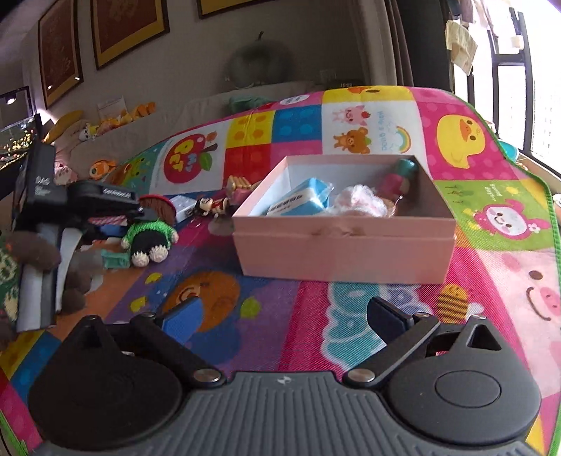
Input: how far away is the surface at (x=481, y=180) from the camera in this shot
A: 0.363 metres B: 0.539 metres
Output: A
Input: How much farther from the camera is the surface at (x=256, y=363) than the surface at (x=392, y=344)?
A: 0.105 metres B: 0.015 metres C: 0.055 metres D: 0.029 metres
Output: A
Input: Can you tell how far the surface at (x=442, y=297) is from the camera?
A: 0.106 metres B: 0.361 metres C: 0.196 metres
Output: C
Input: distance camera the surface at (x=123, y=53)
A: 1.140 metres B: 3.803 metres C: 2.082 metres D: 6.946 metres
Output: A
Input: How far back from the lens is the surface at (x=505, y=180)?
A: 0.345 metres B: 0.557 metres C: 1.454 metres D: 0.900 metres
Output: A
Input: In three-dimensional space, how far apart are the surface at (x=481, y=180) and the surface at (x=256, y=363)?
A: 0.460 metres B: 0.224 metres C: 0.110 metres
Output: A
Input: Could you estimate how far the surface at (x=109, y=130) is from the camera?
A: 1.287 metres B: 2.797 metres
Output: A
